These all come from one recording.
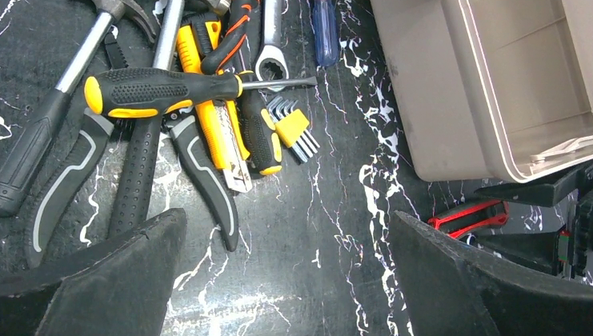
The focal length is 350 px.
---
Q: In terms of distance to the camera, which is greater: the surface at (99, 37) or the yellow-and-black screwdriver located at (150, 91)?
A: The surface at (99, 37)
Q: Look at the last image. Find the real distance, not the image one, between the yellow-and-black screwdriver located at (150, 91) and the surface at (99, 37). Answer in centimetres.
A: 7.2 centimetres
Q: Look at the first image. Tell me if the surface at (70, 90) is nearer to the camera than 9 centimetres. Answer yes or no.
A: No
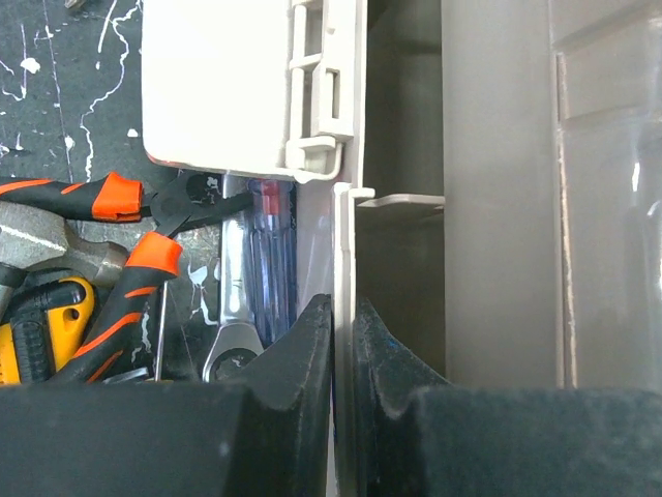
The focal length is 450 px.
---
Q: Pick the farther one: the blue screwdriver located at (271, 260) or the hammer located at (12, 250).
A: The blue screwdriver
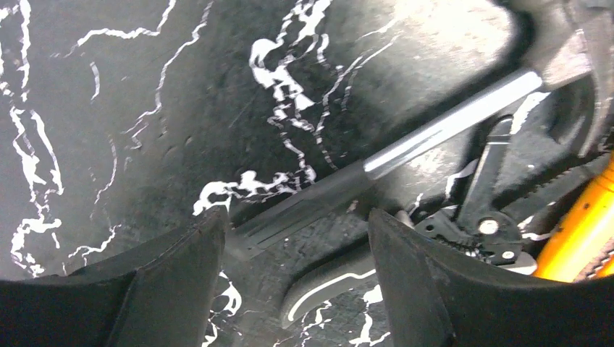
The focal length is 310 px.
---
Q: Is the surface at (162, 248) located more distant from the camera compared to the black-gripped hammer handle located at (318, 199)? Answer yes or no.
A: No
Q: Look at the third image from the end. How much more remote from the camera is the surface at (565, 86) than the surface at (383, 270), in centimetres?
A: 5.6 centimetres
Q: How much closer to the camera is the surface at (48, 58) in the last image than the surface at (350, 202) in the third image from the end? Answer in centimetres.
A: 20.4 centimetres
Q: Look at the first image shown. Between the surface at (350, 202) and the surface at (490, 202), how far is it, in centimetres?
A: 19.5 centimetres
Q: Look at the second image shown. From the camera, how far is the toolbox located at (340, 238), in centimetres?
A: 12.3 centimetres
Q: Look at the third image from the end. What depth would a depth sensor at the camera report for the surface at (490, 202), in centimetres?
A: 40.8 centimetres
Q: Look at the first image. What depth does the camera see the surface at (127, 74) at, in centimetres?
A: 19.4 centimetres
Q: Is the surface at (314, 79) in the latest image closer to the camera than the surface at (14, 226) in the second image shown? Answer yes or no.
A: Yes
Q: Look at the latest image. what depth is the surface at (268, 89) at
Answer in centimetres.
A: 12.3 centimetres
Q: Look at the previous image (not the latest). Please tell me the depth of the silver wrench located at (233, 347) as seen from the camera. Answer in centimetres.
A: 22.6 centimetres
